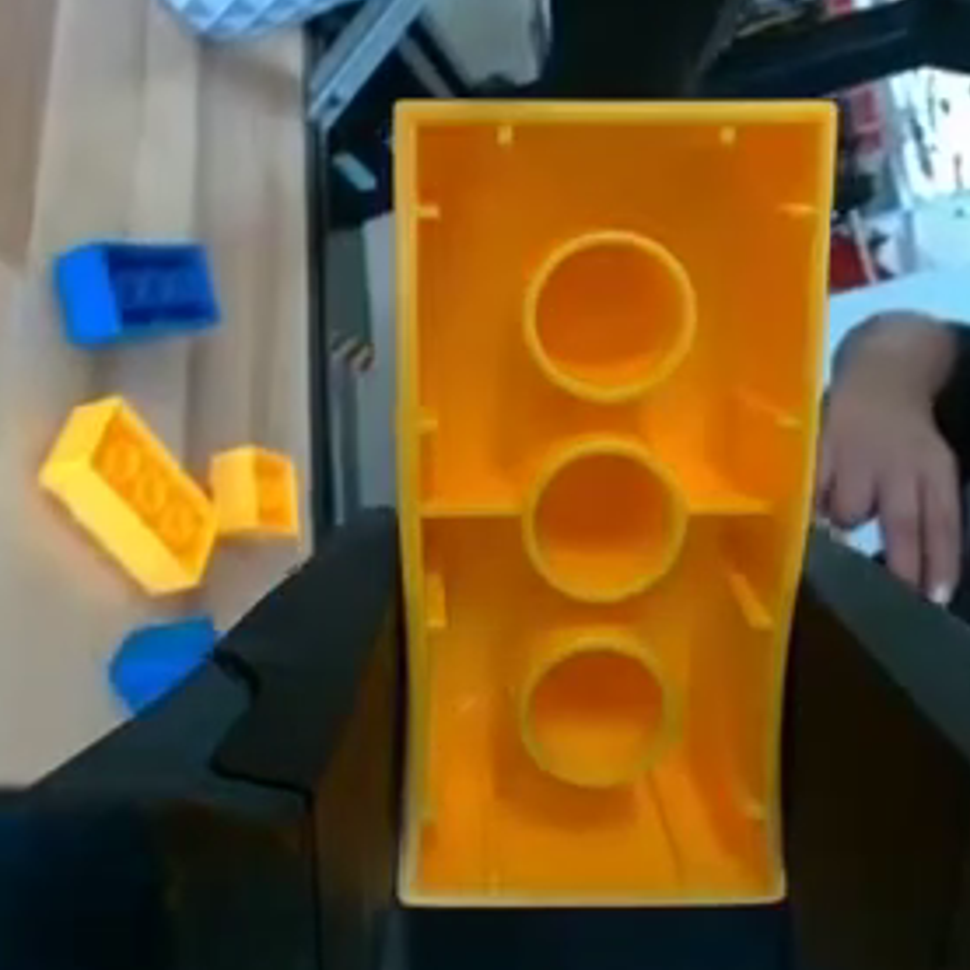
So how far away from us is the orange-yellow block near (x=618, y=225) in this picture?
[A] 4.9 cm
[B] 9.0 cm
[B]
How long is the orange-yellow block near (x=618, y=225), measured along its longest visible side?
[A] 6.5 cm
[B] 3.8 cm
[A]
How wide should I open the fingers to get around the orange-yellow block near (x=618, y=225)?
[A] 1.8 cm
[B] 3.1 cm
[B]
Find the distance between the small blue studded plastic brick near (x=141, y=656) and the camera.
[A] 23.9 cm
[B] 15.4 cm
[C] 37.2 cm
[C]
